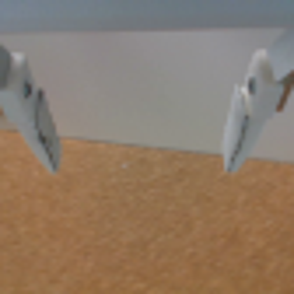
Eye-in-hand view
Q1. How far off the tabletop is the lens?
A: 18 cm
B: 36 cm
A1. B

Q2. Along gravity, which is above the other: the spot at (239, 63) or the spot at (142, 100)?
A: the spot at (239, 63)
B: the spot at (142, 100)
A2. A

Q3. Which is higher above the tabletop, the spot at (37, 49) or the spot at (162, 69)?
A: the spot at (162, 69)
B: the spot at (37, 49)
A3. B

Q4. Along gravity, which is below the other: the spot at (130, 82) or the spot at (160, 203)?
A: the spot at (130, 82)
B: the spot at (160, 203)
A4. B

